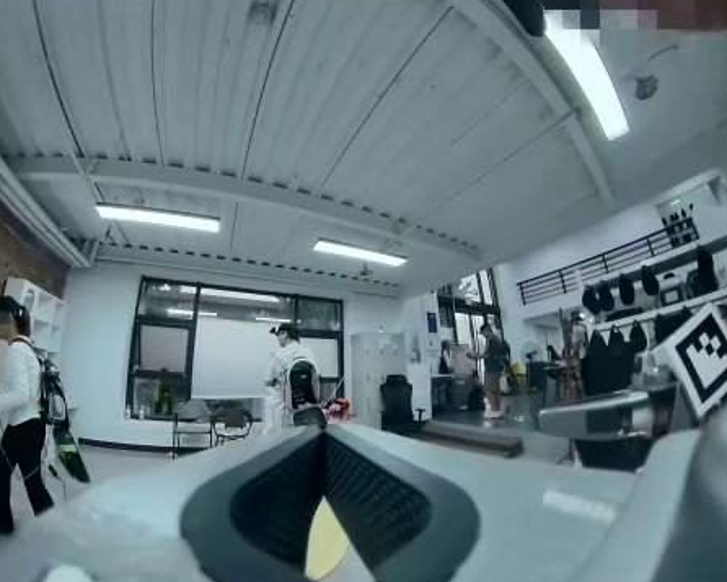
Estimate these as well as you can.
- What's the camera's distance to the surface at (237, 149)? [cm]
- About 164.2 centimeters.
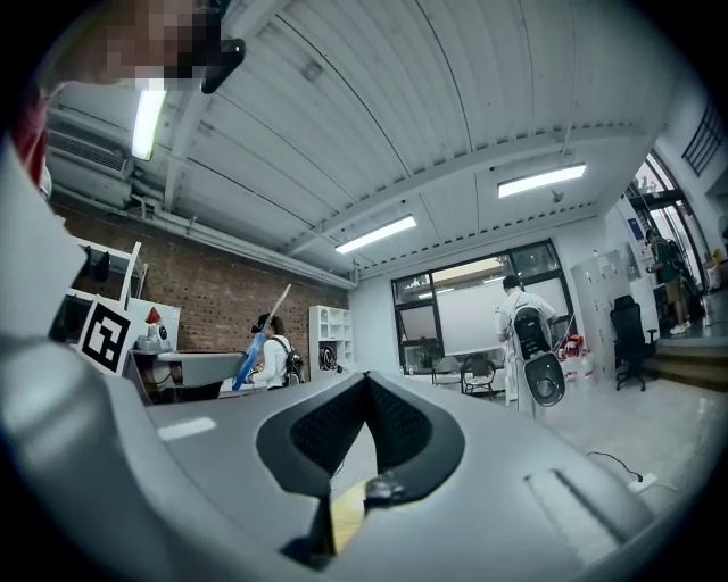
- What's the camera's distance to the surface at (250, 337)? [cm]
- About 221.6 centimeters.
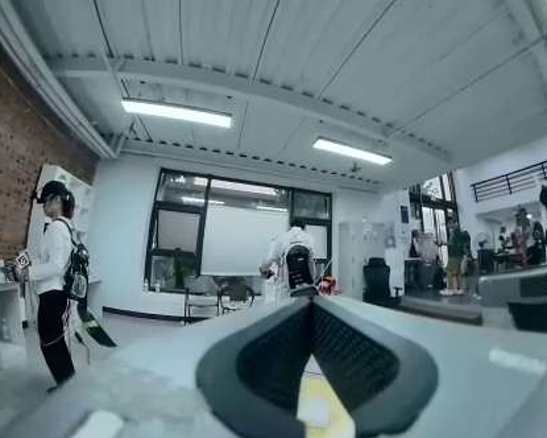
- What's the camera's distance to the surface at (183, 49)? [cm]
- About 139.5 centimeters.
